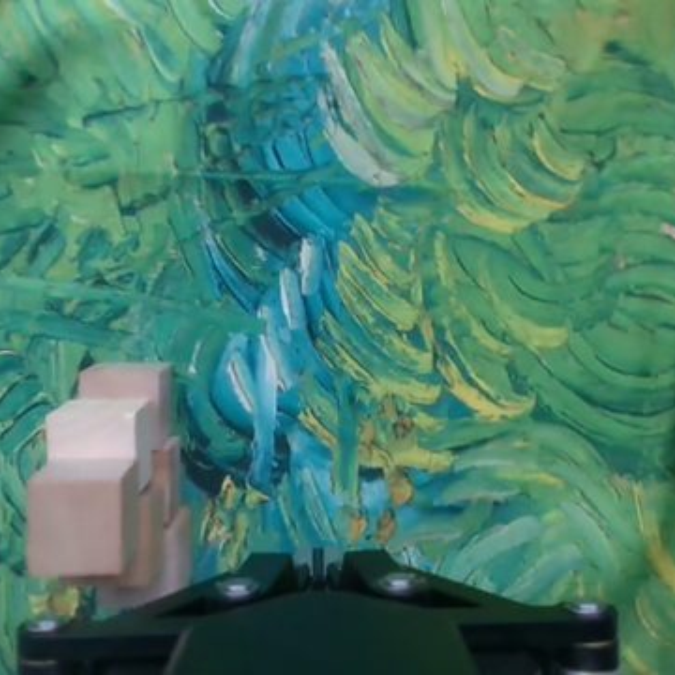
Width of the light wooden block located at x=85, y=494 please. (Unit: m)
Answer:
0.035m or so.
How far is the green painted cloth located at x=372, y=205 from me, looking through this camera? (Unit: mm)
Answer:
Maybe 347mm.
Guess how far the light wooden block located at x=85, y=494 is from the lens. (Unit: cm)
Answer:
26.6cm.
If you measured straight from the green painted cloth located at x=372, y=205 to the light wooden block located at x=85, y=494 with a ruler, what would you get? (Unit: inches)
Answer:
Roughly 6.3in in a straight line.
